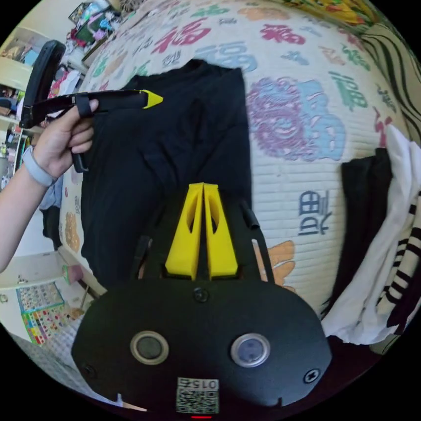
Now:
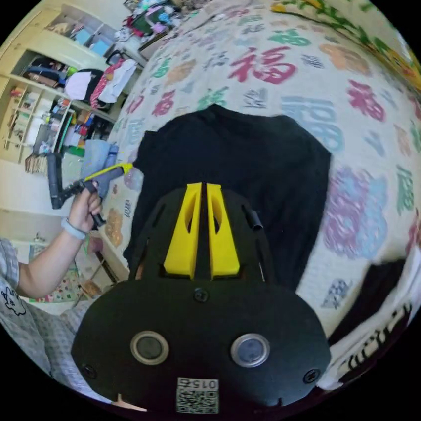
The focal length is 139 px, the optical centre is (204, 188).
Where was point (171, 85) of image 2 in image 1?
[106, 78]
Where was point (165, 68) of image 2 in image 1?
[103, 67]
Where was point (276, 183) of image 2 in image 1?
[193, 110]
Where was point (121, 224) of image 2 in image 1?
[76, 225]
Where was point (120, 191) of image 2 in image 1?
[70, 193]
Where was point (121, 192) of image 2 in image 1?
[71, 193]
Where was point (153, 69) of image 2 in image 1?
[93, 72]
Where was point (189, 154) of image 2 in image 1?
[117, 123]
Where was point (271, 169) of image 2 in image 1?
[186, 102]
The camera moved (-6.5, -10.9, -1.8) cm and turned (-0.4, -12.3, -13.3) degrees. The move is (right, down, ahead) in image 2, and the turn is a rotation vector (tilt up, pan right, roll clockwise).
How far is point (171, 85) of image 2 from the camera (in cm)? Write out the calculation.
Same point in image 1: (106, 78)
Lens distortion: too large to triangulate
Depth ≈ 42.6 cm
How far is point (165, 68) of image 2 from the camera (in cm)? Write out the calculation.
Same point in image 1: (103, 67)
Lens distortion: too large to triangulate
Depth ≈ 49.0 cm
